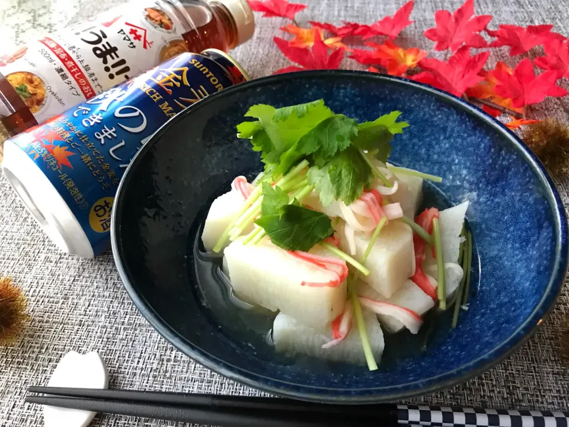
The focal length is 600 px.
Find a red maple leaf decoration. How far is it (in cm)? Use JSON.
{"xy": [453, 71], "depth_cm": 39.9}
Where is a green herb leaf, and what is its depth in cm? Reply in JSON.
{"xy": [282, 130], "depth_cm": 27.6}
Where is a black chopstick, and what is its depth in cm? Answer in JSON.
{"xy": [211, 401], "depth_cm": 26.0}
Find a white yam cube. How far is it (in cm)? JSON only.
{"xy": [284, 282], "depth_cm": 25.7}
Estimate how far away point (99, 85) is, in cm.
36.3
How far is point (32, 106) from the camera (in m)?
0.339
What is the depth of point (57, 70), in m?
0.348
